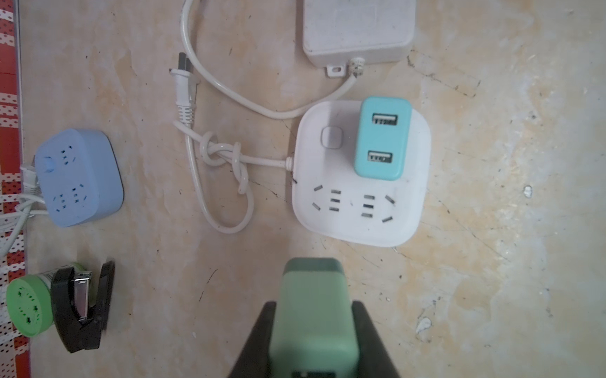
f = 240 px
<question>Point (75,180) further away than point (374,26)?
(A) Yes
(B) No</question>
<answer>A</answer>
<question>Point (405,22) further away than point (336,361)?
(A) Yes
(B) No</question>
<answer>A</answer>
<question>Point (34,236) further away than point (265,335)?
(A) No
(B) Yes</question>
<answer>B</answer>
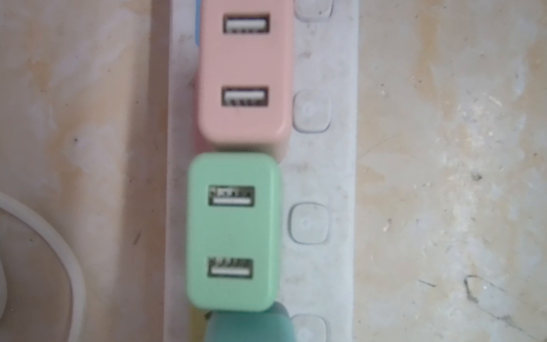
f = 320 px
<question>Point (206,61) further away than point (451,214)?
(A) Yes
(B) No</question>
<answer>B</answer>
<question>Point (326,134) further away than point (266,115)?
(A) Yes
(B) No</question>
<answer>A</answer>
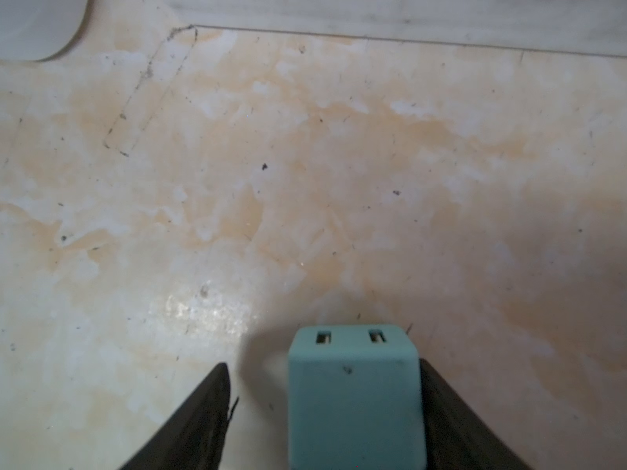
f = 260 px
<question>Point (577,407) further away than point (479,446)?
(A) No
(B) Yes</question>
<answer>B</answer>
